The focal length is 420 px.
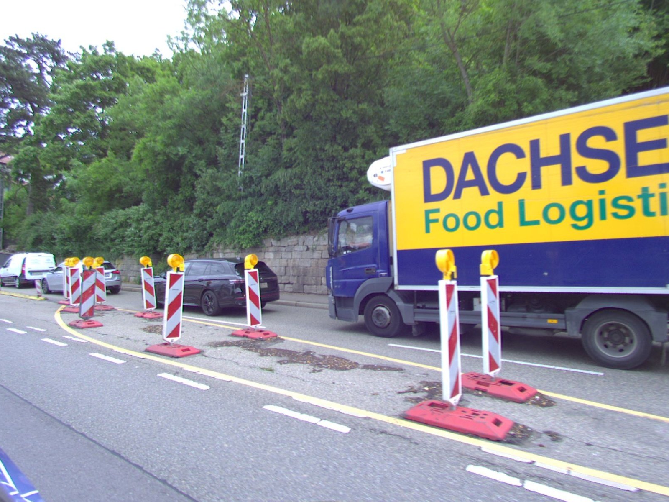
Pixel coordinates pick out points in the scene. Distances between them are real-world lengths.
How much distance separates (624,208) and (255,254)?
1265 cm

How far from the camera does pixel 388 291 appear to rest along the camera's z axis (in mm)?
7575

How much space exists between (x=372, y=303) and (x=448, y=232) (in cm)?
243

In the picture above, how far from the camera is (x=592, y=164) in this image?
5583 millimetres

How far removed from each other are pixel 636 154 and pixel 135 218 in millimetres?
20841

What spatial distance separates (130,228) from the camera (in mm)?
21963

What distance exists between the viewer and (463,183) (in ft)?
21.6

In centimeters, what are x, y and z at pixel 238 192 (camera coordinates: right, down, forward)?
(-403, -235, 1728)

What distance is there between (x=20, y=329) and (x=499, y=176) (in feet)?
32.5

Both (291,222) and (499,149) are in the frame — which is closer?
(499,149)

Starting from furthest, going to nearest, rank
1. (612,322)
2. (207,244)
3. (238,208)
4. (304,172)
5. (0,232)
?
1. (0,232)
2. (207,244)
3. (238,208)
4. (304,172)
5. (612,322)

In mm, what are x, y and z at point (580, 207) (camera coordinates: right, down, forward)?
(3268, -558, 5624)

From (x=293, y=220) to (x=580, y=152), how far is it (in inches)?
400

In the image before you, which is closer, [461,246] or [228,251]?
[461,246]

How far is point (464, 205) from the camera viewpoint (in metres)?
6.64

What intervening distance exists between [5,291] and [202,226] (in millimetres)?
10274

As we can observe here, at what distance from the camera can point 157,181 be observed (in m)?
20.4

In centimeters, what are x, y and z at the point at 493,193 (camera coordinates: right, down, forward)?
(239, -84, 634)

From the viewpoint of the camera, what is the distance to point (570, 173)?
5.72 metres

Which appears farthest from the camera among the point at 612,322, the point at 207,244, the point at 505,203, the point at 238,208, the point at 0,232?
the point at 0,232

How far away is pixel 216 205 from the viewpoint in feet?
58.5

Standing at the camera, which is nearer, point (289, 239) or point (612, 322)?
point (612, 322)

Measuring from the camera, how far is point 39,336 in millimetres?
7963
